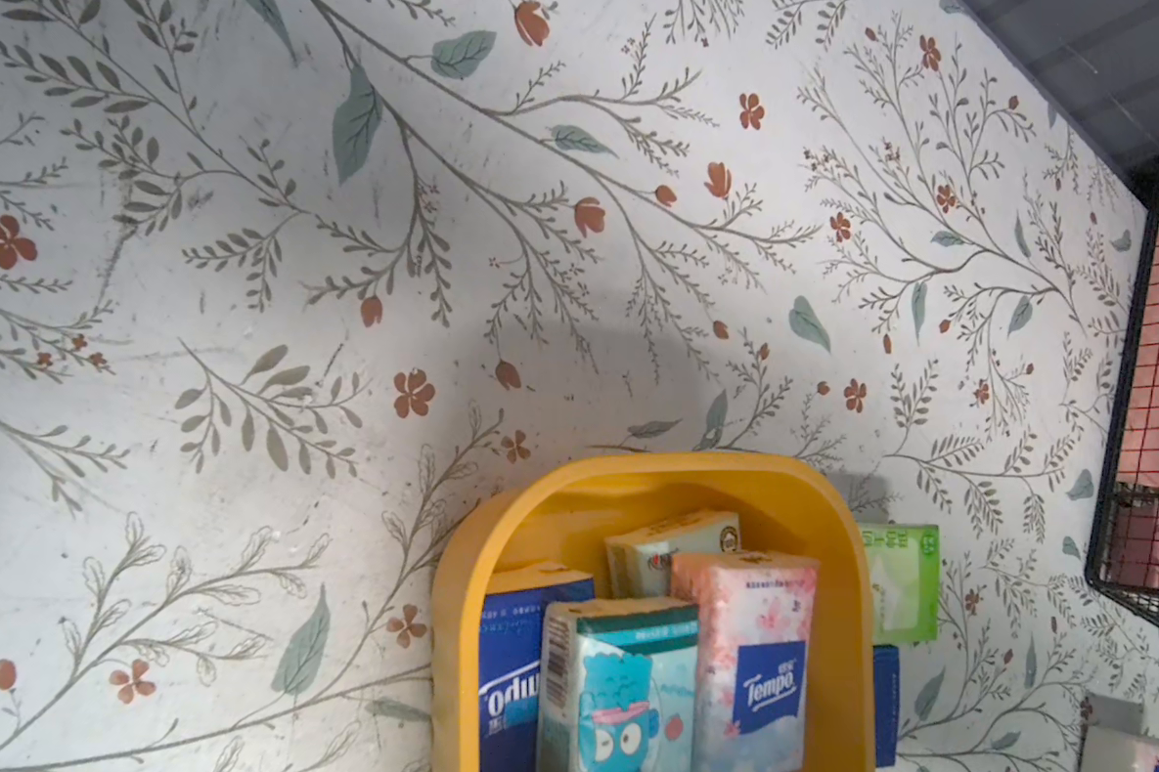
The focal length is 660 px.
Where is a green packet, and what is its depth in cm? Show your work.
Location: (904, 546)
Edges: (899, 525), (907, 642)
Apparent size = sqrt((907 - 899)^2 + (642 - 525)^2) = 117 px
Actual size: about 5.1 cm
Depth = focal length * actual size / apparent size = 660 * 5.1 / 117 = 28.8 cm
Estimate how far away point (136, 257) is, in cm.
20.1
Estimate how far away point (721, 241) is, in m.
0.298
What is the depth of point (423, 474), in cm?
23.8
